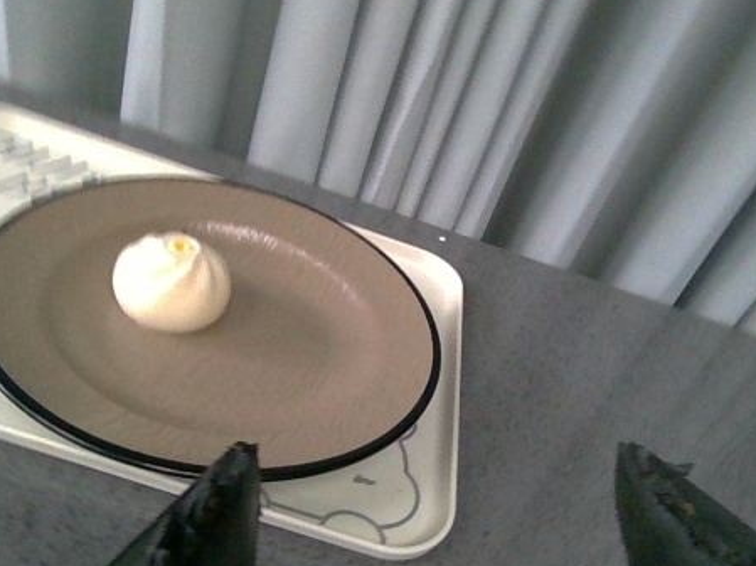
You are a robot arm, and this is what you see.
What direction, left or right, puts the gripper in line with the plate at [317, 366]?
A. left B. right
A.
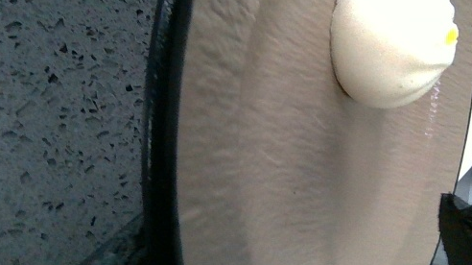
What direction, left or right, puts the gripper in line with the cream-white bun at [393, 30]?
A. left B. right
B.
